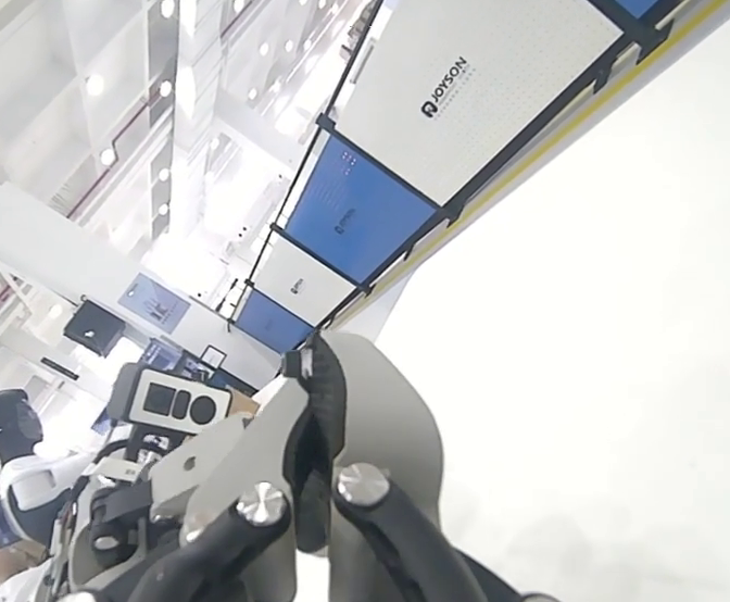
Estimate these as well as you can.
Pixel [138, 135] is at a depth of 7.7 meters.
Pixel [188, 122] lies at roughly 7.8 meters from the camera.
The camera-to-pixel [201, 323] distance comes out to 5.2 meters.
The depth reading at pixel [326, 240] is 3.8 meters.
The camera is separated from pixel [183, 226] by 7.8 meters.
